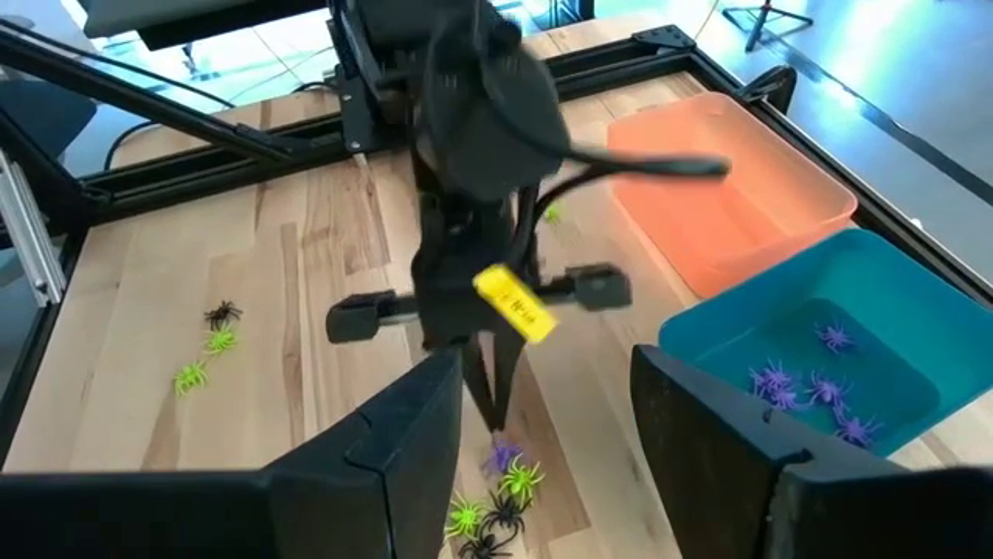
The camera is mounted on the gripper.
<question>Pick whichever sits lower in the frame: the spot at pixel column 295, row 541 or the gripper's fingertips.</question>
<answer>In the frame, the spot at pixel column 295, row 541 appears lower than the gripper's fingertips.</answer>
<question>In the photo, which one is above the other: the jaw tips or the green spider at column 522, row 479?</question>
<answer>The jaw tips appear above the green spider at column 522, row 479 in the photo.</answer>
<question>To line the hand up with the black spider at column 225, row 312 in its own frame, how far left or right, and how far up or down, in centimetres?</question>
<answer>Move the gripper 26.4 cm left and 13.1 cm down.</answer>
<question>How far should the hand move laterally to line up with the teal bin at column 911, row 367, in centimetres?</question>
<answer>Around 27.6 cm right.</answer>
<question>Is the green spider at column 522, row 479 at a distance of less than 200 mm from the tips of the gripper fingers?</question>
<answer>no</answer>
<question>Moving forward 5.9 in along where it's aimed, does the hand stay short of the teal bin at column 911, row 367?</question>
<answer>yes</answer>
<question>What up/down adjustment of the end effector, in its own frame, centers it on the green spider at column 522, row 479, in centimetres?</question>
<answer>The gripper should go 18.7 cm down.</answer>
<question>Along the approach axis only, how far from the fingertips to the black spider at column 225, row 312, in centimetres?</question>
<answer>Roughly 31.5 cm ahead of the tips.</answer>
